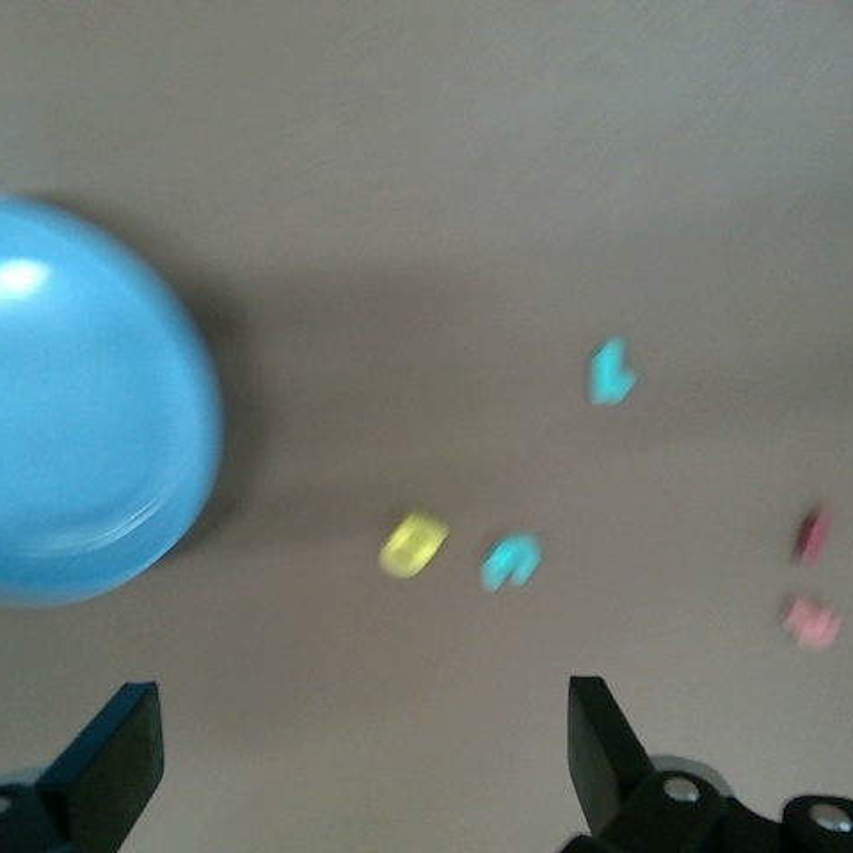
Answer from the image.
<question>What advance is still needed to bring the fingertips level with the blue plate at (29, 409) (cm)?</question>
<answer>18.7</answer>
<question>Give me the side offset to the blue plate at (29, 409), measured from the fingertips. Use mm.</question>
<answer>184 left</answer>
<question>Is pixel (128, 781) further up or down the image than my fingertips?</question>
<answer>down</answer>
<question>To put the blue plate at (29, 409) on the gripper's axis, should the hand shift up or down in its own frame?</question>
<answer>up</answer>
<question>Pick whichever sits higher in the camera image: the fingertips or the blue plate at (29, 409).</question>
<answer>the blue plate at (29, 409)</answer>
